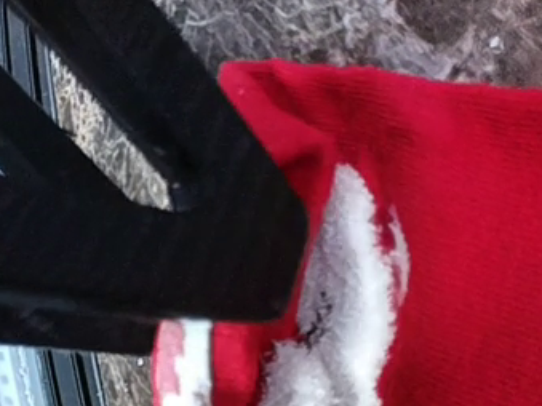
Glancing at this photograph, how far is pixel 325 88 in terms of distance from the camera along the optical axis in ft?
0.26

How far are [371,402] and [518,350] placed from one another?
0.081ft

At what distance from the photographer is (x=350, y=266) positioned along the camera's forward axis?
7.7 centimetres

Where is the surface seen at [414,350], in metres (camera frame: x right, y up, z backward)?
(0.020, -0.019, -0.070)

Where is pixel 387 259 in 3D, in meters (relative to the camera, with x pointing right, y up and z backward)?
(0.016, -0.008, -0.074)

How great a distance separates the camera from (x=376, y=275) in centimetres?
7.5

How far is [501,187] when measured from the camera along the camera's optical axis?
0.06m

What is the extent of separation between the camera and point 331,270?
79mm

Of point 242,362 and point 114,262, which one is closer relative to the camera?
point 114,262

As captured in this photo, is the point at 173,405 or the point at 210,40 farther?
the point at 210,40

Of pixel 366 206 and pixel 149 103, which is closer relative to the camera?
pixel 149 103

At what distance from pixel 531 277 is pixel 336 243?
0.096 ft

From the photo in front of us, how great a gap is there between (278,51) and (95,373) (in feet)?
0.38

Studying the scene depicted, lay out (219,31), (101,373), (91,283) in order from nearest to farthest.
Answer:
(91,283)
(219,31)
(101,373)

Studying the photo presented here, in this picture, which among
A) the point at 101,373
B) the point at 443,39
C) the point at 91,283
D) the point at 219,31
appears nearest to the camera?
the point at 91,283

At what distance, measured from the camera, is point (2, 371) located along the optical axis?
0.749ft

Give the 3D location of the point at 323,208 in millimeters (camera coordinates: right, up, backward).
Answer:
(8, -1, -80)

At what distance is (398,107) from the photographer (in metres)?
0.07

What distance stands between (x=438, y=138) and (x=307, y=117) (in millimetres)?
22

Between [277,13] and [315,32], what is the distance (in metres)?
0.01

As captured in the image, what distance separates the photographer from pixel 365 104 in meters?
0.07

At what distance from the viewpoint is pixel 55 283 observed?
1.76 inches

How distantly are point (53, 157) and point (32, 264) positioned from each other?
0.04 metres
